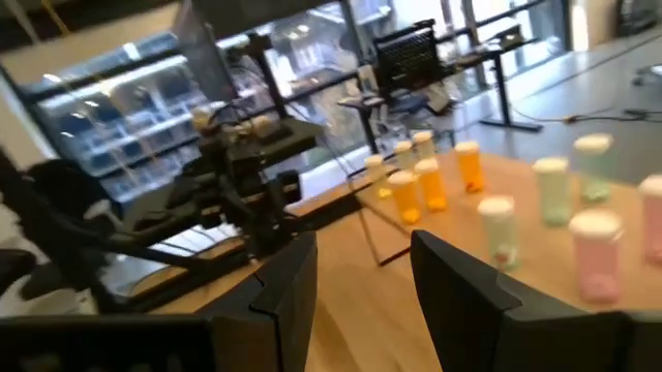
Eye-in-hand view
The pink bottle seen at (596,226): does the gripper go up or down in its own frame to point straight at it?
Down.
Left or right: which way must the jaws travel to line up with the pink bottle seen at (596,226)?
Right.
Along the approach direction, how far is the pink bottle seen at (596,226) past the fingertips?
Roughly 9.5cm.
